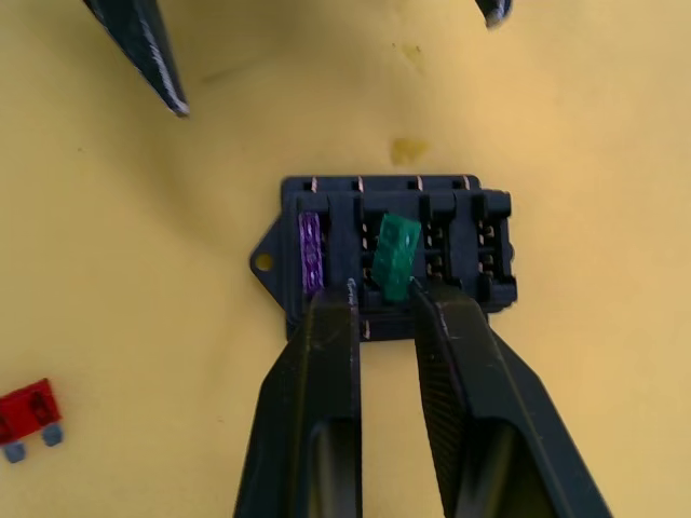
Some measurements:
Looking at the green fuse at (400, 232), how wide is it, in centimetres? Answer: 1.0
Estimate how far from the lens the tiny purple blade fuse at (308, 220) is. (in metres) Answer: 0.116
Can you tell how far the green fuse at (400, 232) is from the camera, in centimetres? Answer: 10.8
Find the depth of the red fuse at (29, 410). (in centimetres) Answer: 11.5
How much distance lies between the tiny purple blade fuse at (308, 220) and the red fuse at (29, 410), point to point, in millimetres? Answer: 92
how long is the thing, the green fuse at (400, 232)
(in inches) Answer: 0.9
